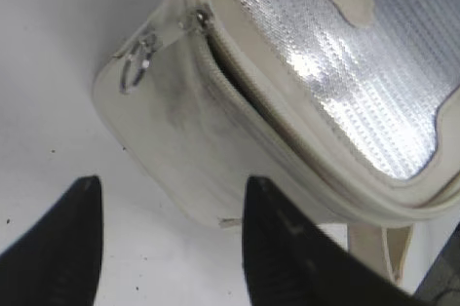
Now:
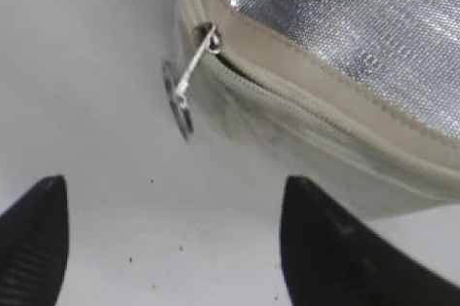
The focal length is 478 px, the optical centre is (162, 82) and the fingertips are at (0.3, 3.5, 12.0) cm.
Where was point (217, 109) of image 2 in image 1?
[173, 89]
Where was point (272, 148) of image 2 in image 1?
[214, 139]
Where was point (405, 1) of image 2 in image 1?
[364, 47]
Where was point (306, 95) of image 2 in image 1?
[277, 98]
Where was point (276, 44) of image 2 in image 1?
[263, 44]
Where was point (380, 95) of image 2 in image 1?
[333, 117]
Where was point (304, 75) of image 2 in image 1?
[280, 81]
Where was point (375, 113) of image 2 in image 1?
[326, 132]
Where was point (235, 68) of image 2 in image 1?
[218, 54]
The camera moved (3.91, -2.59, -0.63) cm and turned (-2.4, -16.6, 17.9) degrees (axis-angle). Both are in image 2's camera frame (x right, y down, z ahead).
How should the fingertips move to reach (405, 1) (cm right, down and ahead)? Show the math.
Same point in image 1: (364, 47)
Lens distortion: small
Corrected for the turn = (364, 47) rotated by (2.4, 16.6, -17.9) degrees = (526, -78)
Disparity in x = 526 - 405 = 121 px
Pixels from centre = 526 - 162 = 364 px
Depth = (focal length * move right - pixels from centre * move ahead) / disparity = (478 * 3.91 - 364 * (-0.63)) / 121 = (1868.98 - (-229.32)) / 121 = 2098.3 / 121 = 17.3 cm
Right of the camera ~ 8.7 cm
Down from the camera ~ -2.9 cm
From the fingertips = (right, down, depth) - fingertips = (8.7, -2.9, 17.3) - (0.3, 3.5, 12.0) = (8.4, -6.4, 5.3) cm
Between the fingers? no
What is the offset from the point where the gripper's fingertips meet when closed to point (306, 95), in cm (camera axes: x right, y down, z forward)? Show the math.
Same point in image 1: (277, 98)
Lens distortion: small
Corrected for the turn = (277, 98) rotated by (2.4, 16.6, -17.9) degrees = (433, 15)
Disparity in x = 433 - 306 = 127 px
Pixels from centre = 433 - 162 = 271 px
Depth = (focal length * move right - pixels from centre * move ahead) / disparity = (478 * 3.91 - 271 * (-0.63)) / 127 = (1868.98 - (-170.73)) / 127 = 2039.71 / 127 = 16.1 cm
Right of the camera = (x - centre x) * depth / focal length = (306 - 162) * 16.1 / 478 = 4.9 cm
Down from the camera = (y - centre y) * depth / focal length = (95 - 82) * 16.1 / 478 = 0.4 cm
From the fingertips = (right, down, depth) - fingertips = (4.9, 0.4, 16.1) - (0.3, 3.5, 12.0) = (4.6, -3.1, 4.1) cm
Between the fingers? no
